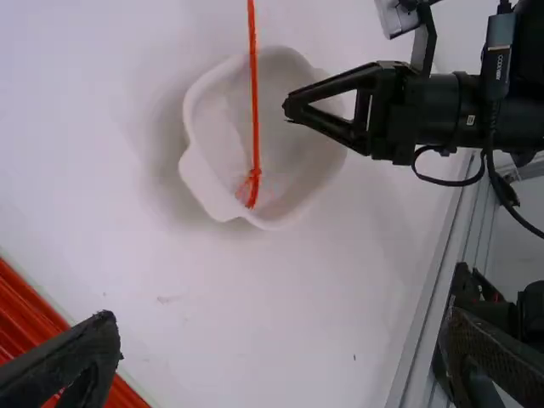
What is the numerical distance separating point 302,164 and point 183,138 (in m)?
0.141

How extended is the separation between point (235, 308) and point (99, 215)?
130 mm

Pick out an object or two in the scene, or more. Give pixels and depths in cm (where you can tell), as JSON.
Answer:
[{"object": "loose red cable tie", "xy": [252, 102]}, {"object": "white bowl", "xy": [191, 161], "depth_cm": 23.5}]

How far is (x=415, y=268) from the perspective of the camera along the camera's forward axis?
1.673ft

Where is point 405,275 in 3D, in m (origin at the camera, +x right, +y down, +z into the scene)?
(0.184, 0.100, 0.484)

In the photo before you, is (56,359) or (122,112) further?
(122,112)

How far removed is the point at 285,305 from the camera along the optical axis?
31.9cm

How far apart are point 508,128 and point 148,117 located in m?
0.276

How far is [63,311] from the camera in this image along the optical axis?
0.200m

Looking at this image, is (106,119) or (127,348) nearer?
(127,348)

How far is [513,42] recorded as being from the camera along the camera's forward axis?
223 mm

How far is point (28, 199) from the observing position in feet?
0.659

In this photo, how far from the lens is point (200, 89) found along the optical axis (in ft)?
0.853

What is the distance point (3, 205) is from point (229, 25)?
0.896 ft

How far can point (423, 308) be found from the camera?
1.570 feet

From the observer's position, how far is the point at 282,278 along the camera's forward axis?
325 mm

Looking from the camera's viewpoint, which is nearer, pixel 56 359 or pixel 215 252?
pixel 56 359

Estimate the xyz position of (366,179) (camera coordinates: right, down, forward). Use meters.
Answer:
(0.123, -0.039, 0.469)
